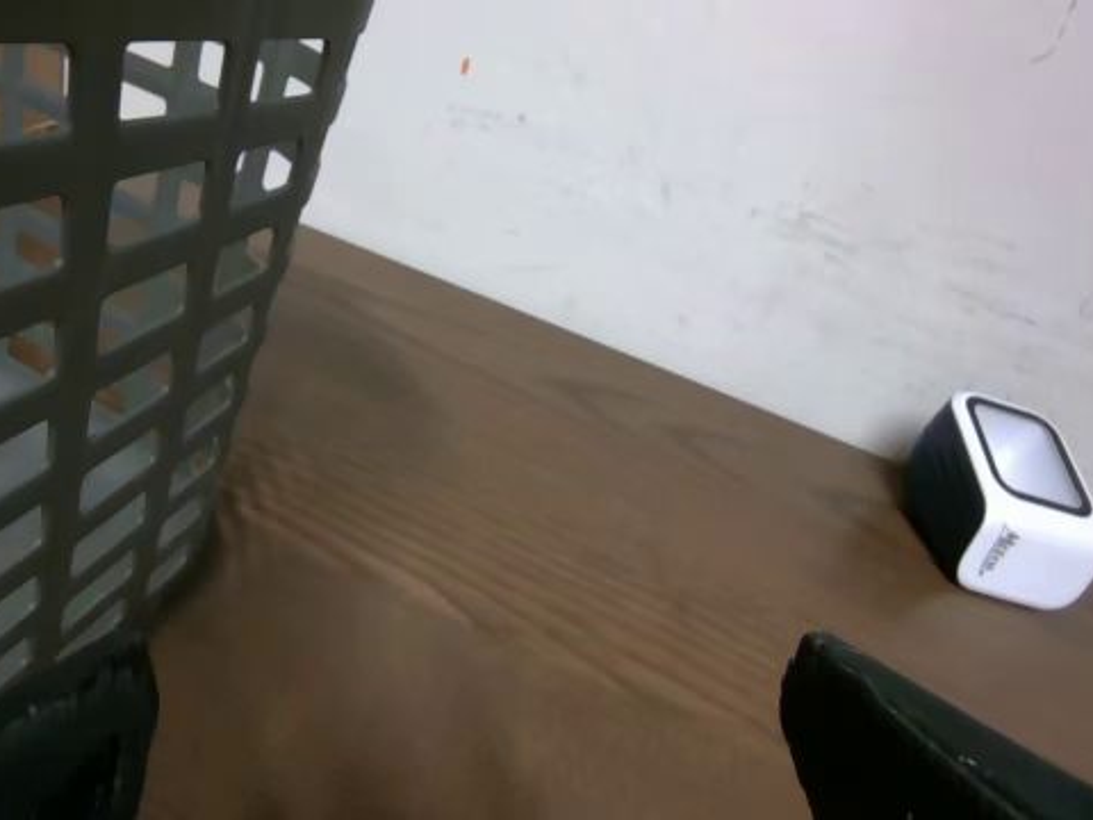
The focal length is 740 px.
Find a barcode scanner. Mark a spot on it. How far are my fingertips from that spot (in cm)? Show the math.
Where the fingertips would meet: pixel (457, 672), depth ≈ 9.5 cm
Barcode scanner: pixel (1012, 502), depth ≈ 44.5 cm
Ahead = object depth - fingertip depth = 44.5 - 9.5 = 35.0 cm
Right of the fingertips ≈ 33.3 cm
Down from the fingertips ≈ 2.2 cm
Straight-line distance = √(ahead² + right² + down²) = √(35.0² + 33.3² + 2.2²) = 48.4 cm
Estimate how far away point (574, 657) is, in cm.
32.5
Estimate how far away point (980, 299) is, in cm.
53.9
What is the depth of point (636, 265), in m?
0.594
